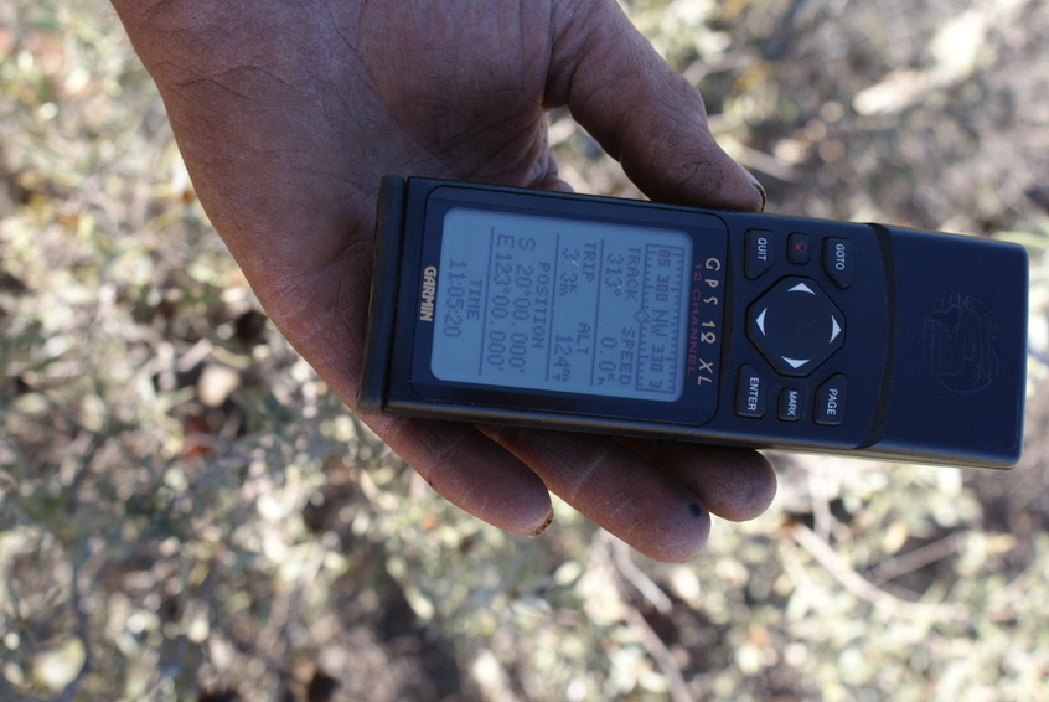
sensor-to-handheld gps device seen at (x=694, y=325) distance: 319 mm
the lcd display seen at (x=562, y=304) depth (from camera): 316 mm
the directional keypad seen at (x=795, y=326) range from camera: 320 mm
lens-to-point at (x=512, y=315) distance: 315 mm
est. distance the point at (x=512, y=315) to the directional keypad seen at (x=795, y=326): 63 mm
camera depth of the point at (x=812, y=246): 325 mm
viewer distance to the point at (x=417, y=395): 310 mm
